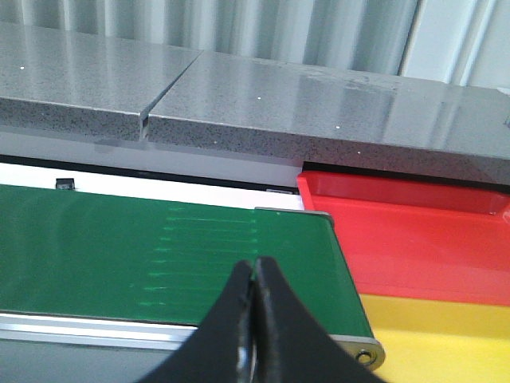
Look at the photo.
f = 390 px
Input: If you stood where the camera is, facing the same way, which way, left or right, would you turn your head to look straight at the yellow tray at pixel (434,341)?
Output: Right
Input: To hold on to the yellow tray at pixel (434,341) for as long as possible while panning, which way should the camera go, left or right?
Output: Right
